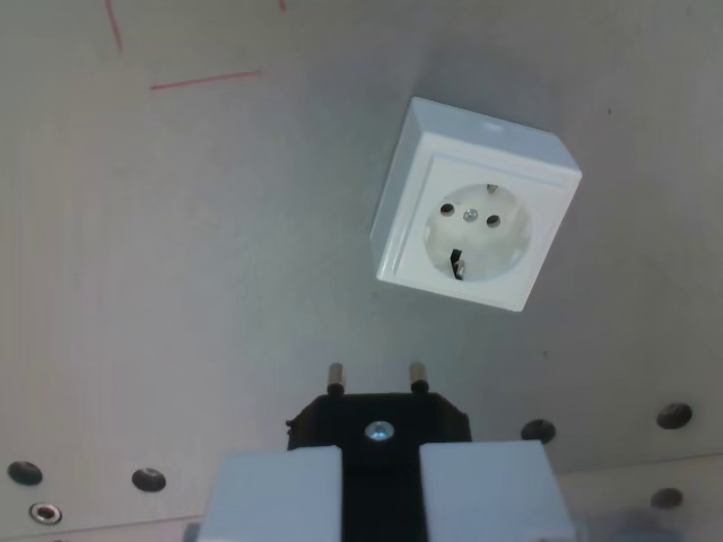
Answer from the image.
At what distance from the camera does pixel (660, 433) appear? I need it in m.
0.368 m
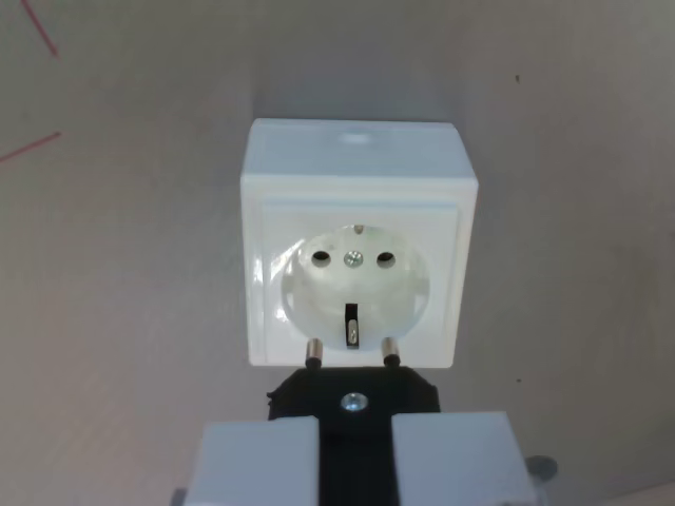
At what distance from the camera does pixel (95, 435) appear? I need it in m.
0.266 m
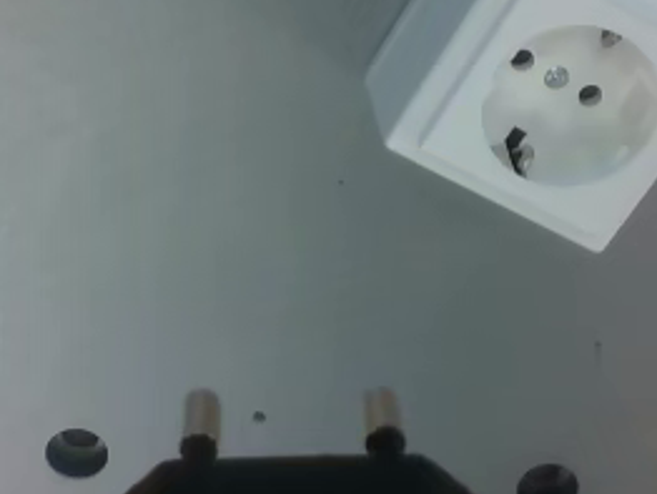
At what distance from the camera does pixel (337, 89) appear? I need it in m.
0.398 m
